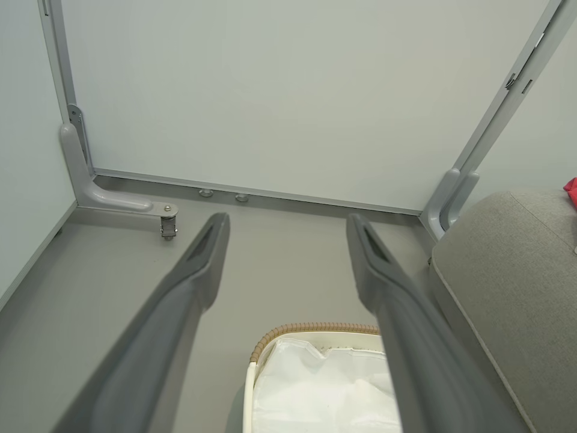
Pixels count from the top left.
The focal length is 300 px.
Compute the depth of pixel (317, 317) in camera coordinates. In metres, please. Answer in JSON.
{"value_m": 0.638}
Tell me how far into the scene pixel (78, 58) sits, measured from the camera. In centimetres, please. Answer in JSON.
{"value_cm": 55.7}
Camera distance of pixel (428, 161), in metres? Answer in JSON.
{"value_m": 0.812}
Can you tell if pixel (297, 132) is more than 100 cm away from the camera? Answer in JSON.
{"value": false}
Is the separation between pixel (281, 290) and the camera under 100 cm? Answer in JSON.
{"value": true}
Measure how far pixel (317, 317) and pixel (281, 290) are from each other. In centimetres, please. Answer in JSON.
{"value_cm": 9.9}
